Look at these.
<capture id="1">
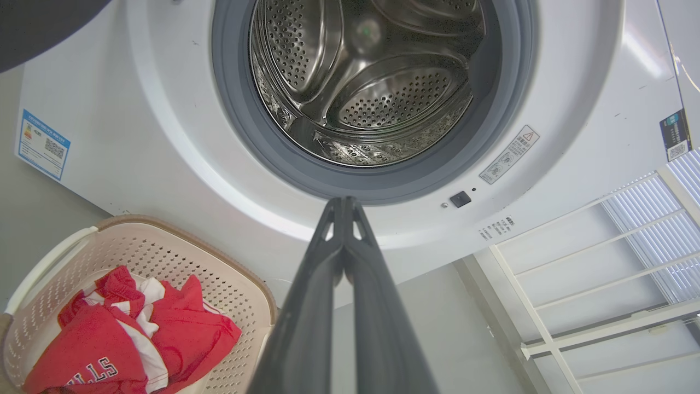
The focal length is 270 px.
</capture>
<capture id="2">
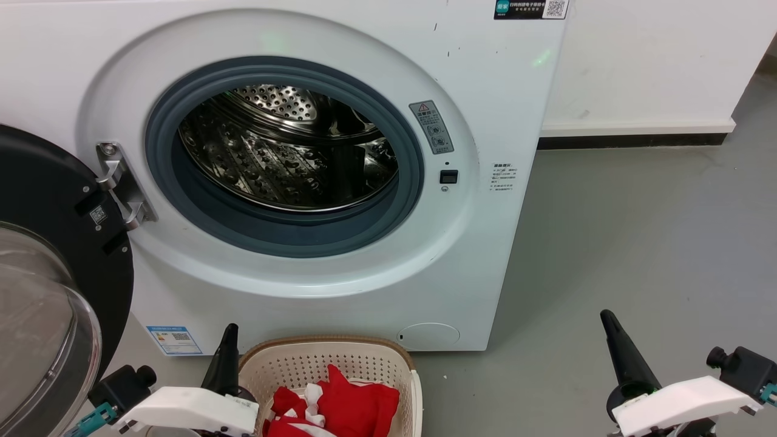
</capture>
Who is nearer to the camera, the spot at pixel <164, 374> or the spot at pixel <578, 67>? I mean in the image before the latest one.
the spot at pixel <578, 67>
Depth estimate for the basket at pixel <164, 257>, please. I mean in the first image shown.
about 419 mm
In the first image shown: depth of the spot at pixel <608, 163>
about 300 mm
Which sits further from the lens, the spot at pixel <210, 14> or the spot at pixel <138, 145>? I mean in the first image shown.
the spot at pixel <138, 145>
